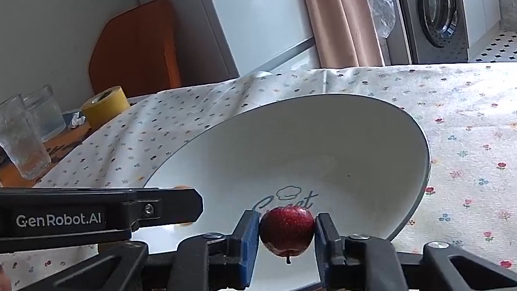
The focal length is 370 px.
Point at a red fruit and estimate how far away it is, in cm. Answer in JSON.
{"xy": [284, 227], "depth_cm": 12.3}
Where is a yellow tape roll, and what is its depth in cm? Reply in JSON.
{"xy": [105, 106], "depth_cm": 53.5}
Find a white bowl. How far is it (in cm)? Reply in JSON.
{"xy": [350, 156], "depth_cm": 26.9}
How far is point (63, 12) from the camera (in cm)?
112.2
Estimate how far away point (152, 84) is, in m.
1.110
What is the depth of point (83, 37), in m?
1.198
